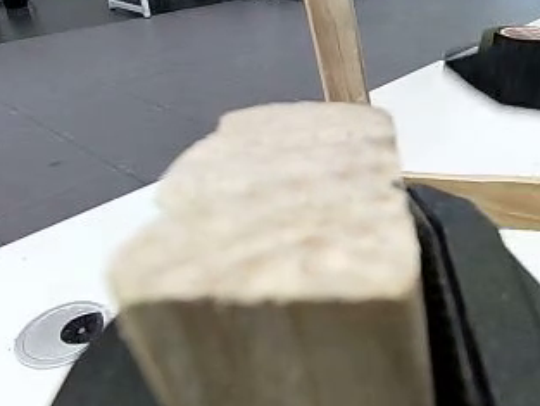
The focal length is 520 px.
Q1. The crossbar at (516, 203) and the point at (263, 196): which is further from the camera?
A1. The crossbar at (516, 203).

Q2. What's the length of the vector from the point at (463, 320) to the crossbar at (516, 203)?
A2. 15.6 centimeters.

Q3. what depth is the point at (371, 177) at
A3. 6.4 centimeters.

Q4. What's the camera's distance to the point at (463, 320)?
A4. 5.6 centimeters.

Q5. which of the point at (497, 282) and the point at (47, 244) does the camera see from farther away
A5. The point at (47, 244).

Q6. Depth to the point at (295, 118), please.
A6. 8.0 centimeters.

